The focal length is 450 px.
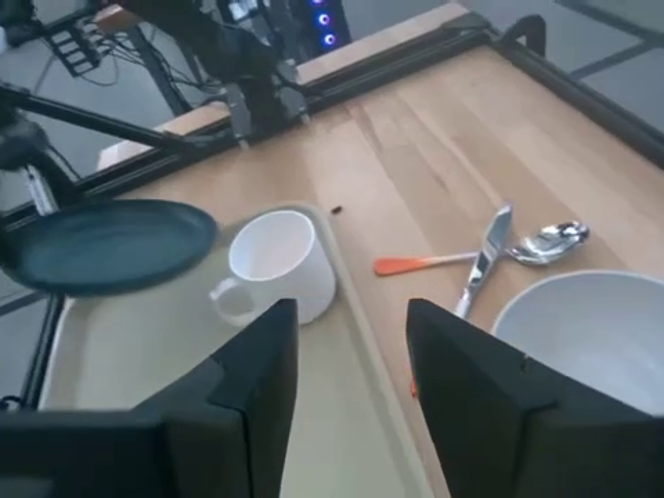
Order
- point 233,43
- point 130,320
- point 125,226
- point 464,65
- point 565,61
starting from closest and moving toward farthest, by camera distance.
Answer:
point 125,226
point 130,320
point 233,43
point 464,65
point 565,61

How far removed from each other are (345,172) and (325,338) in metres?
0.260

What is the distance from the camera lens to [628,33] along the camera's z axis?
86.35 inches

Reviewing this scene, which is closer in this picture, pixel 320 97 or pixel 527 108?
pixel 527 108

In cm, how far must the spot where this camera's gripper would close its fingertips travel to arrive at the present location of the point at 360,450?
28.3

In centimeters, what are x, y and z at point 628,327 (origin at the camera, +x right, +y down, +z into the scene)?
(21.4, 5.6, 33.0)

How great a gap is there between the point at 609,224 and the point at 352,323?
0.867 feet

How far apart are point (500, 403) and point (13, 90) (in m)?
0.765

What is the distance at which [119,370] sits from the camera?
0.487m

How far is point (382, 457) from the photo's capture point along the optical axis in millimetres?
346

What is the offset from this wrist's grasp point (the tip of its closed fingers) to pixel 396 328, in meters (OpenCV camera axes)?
(0.055, 0.057, 0.317)

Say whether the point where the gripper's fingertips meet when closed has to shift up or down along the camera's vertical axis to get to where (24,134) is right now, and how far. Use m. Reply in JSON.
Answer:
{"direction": "up", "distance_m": 0.109}

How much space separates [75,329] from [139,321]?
0.088 meters

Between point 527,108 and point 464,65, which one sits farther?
point 464,65

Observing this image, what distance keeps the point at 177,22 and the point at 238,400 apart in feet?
1.918

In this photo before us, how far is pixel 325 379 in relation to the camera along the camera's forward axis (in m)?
0.406

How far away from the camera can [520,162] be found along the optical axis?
0.526 meters

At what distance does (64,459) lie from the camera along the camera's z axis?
1.30 inches

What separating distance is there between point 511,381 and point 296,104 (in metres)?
0.706

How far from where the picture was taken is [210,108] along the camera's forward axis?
85.8cm

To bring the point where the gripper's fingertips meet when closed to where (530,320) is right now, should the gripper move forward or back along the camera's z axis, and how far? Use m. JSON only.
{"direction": "forward", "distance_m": 0.226}

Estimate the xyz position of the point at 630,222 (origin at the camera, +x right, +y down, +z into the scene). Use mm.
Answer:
(282, -26, 432)

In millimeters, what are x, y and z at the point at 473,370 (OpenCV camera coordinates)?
(22, 19, 72)

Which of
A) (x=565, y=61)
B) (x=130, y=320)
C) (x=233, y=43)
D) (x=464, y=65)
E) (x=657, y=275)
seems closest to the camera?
(x=657, y=275)

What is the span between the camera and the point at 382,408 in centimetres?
37.0

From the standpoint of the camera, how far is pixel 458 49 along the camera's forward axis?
2.393ft

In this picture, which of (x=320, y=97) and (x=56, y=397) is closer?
(x=56, y=397)
